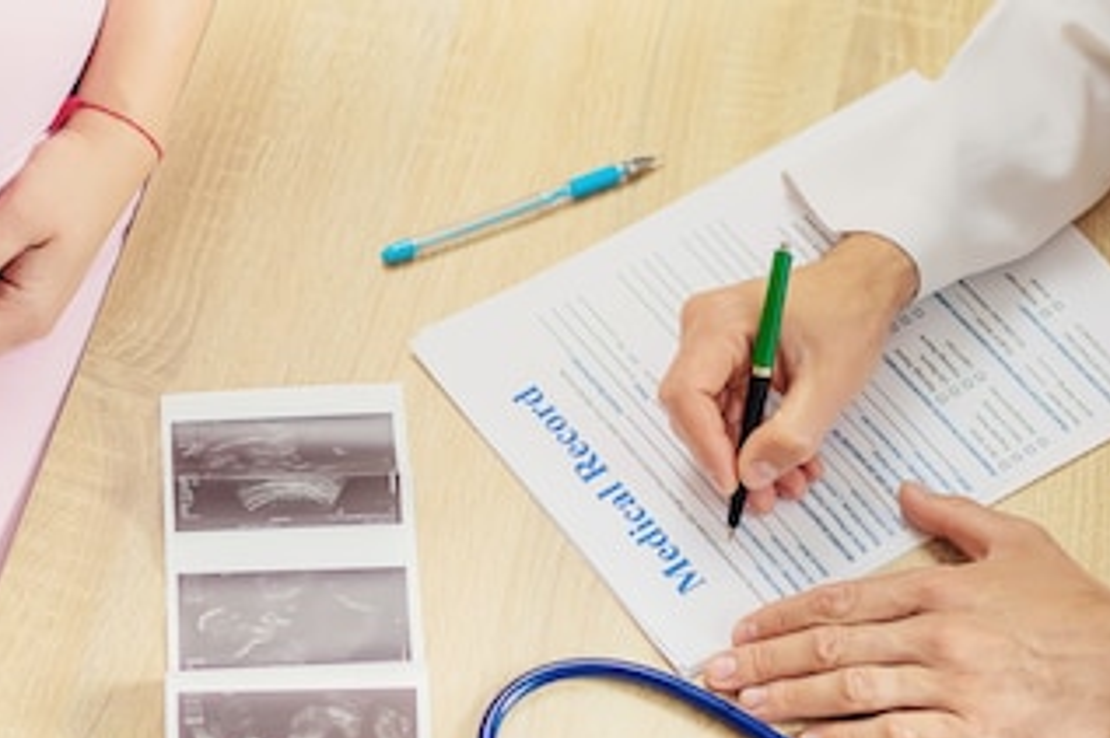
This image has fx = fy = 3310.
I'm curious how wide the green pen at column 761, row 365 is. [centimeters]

About 1.0 centimeters across.

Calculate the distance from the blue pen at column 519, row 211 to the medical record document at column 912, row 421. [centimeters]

Roughly 21.4 centimeters in a straight line.

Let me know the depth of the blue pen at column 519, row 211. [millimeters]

Approximately 1610 millimeters.

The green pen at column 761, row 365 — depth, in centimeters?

The depth is 152.9 centimeters.

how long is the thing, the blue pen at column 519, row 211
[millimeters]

Looks like 141 millimeters.

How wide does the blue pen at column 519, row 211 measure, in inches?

I'd put it at 0.4 inches.

